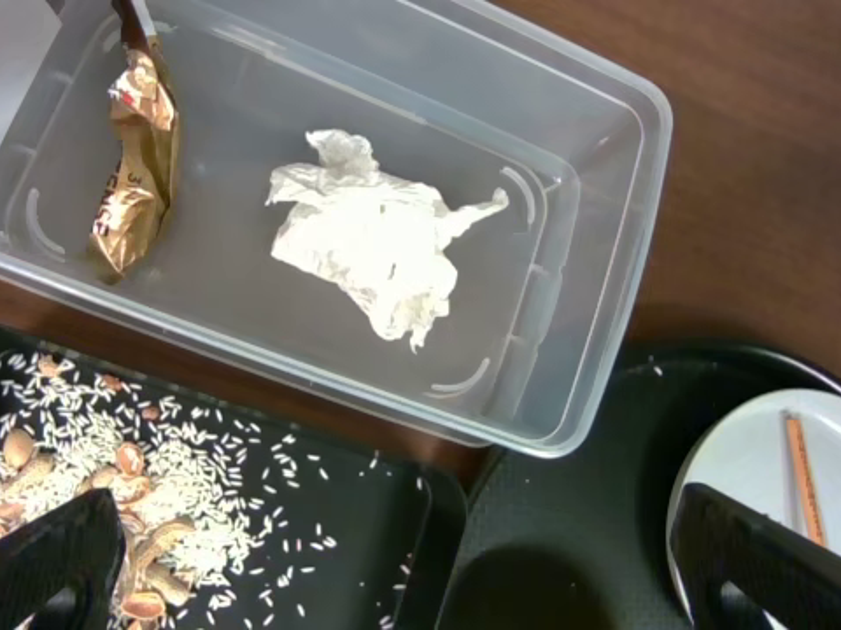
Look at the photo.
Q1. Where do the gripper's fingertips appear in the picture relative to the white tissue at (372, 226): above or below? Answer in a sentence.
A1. In the picture, the gripper's fingertips are below the white tissue at (372, 226).

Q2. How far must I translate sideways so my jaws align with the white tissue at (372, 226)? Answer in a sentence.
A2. Measured left/right from the fingertips, the white tissue at (372, 226) sits 1.6 centimeters left.

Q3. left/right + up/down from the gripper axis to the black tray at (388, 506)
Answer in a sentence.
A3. The sideways and vertical offset from the gripper's axis to the black tray at (388, 506) is 0.8 centimeters left and 17.0 centimeters down.

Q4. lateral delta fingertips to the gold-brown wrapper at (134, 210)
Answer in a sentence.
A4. With respect to the gripper tips, the lateral displacement of the gold-brown wrapper is 13.7 centimeters left.

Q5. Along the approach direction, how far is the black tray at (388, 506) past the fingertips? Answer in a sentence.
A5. Measured along the approach axis, the fingertips are short of the black tray at (388, 506) by 17.5 centimeters.

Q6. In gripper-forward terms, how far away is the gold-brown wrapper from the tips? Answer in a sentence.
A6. The gripper's remaining advance to be level with the gold-brown wrapper is 21.4 centimeters.

